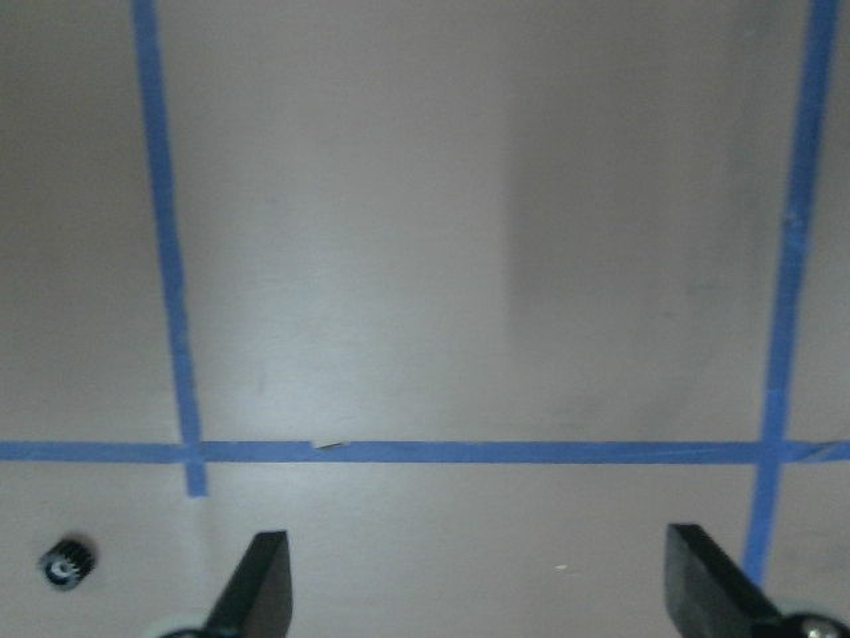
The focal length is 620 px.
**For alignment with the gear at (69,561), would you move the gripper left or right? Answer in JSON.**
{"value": "left"}

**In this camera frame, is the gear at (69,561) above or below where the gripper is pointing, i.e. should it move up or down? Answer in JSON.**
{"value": "down"}

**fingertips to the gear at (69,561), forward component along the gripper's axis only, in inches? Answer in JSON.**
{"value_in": 4.9}

